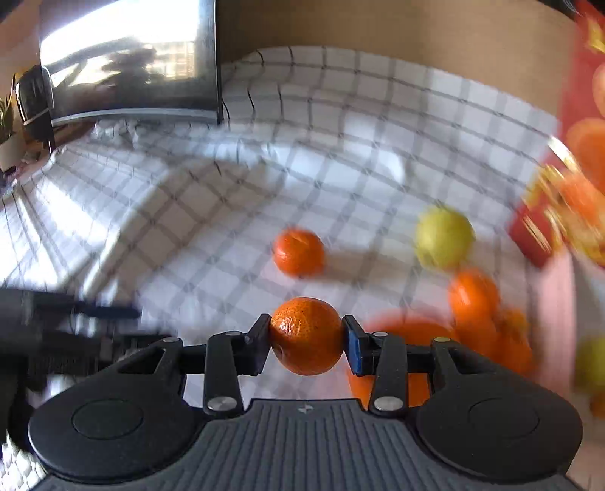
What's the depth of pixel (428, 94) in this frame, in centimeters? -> About 28.1 centimeters.
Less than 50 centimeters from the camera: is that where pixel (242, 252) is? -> yes
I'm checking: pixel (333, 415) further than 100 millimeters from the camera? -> no
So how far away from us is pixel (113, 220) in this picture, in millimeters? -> Somewhere near 271 millimeters.
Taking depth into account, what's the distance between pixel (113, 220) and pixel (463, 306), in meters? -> Roughly 0.372 meters in a straight line.
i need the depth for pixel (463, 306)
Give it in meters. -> 0.208 meters, roughly.
